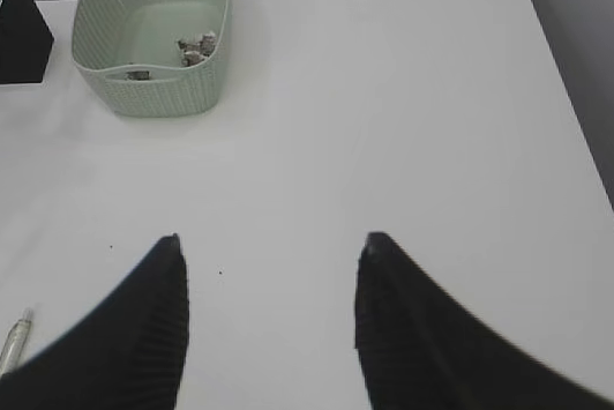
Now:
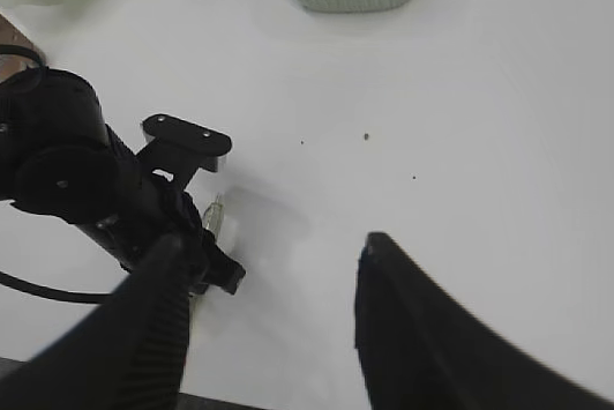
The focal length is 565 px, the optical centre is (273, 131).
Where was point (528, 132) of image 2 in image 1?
[317, 220]
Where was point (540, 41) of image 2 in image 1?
[324, 140]
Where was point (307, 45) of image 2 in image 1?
[118, 148]
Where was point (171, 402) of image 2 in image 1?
on the gripper
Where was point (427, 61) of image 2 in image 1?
[231, 160]
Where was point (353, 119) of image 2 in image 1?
[164, 218]
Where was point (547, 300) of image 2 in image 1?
[341, 376]
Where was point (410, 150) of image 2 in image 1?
[217, 245]
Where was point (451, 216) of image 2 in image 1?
[256, 305]
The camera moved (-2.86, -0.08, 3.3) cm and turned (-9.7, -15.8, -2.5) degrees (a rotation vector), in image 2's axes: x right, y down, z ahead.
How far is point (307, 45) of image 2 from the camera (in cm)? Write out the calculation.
In image 1: (118, 148)
Lens distortion: small
Corrected for the turn = (118, 148) rotated by (9.7, 15.8, 2.5) degrees = (279, 49)
Parallax in x = 279 − 307 = -28 px
Pixels from centre = 279 − 273 = 6 px
Depth = (focal length × move right − pixels from centre × move ahead) / parallax = (565 × (-2.86) − 6 × 3.3) / (-28) = (-1615.9 − 19.8) / (-28) = -1635.7 / (-28) = 58.4 cm
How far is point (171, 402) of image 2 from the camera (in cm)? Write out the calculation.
In image 1: it moves with the camera, so can't triangulate
Depth by eye ≈ 10.2 cm
